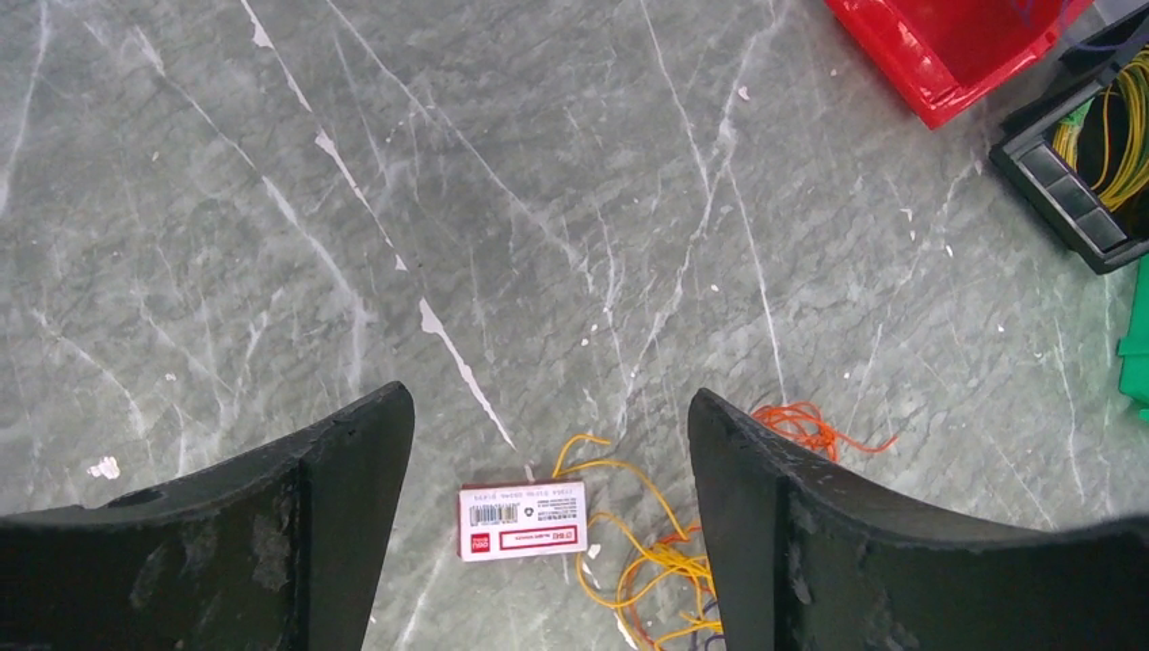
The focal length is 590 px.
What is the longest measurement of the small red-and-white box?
0.068 m
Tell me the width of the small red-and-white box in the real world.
0.038 m
